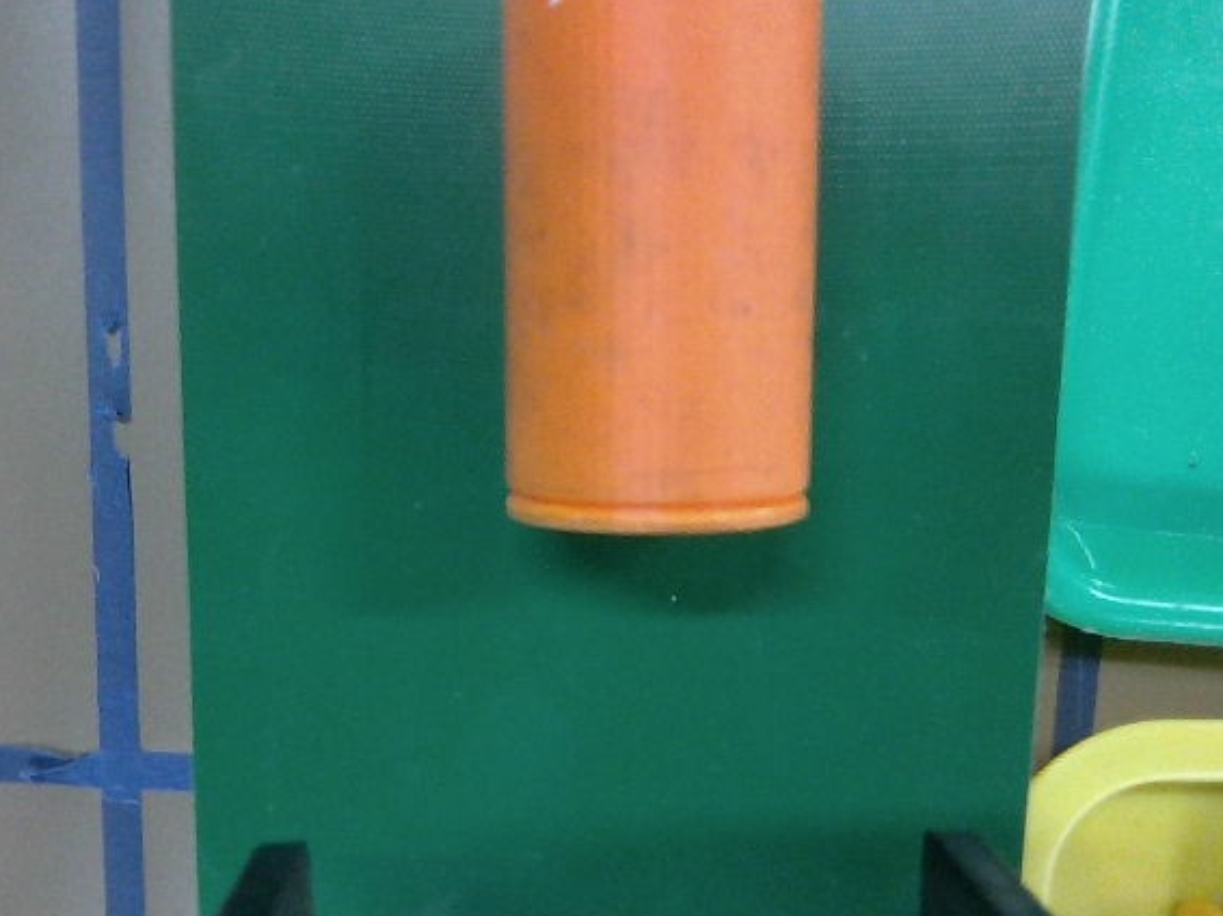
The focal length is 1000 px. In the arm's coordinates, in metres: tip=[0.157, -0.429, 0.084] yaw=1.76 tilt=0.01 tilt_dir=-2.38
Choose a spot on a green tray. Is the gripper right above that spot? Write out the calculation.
Green tray: at (1139, 461)
Going straight down, the gripper lands at: (604, 816)
Offset right in the image ≈ 0.132 m
Offset up in the image ≈ 0.058 m
Image right, in the arm's axes = (cos(yaw), sin(yaw)) = (cos(1.76), sin(1.76)) = (-0.188, 0.982)
Image up, in the arm's axes = (-sin(yaw), cos(yaw)) = (-0.982, -0.188)
Move = offset right × image right + offset up × image up = 0.132 × (-0.188, 0.982) + 0.058 × (-0.982, -0.188) = (-0.082, 0.119) m
Target = tip + move = (0.157, -0.429) + (-0.082, 0.119) = (0.075, -0.310) m
Length of the move = √((-0.082)² + 0.119²) = 0.145 m
Lined up (within 0.02 m)? 0.145 ≥ 0.02, so no
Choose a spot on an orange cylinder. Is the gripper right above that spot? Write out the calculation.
Orange cylinder: at (664, 100)
Going straight down, the gripper lands at: (604, 816)
Offset right in the image ≈ 0.008 m
Offset up in the image ≈ 0.114 m
Image right, in the arm's axes = (cos(yaw), sin(yaw)) = (cos(1.76), sin(1.76)) = (-0.188, 0.982)
Image up, in the arm's axes = (-sin(yaw), cos(yaw)) = (-0.982, -0.188)
Move = offset right × image right + offset up × image up = 0.008 × (-0.188, 0.982) + 0.114 × (-0.982, -0.188) = (-0.113, -0.014) m
Target = tip + move = (0.157, -0.429) + (-0.113, -0.014) = (0.044, -0.443) m
Length of the move = √((-0.113)² + (-0.014)²) = 0.114 m
Lined up (within 0.02 m)? 0.114 ≥ 0.02, so no
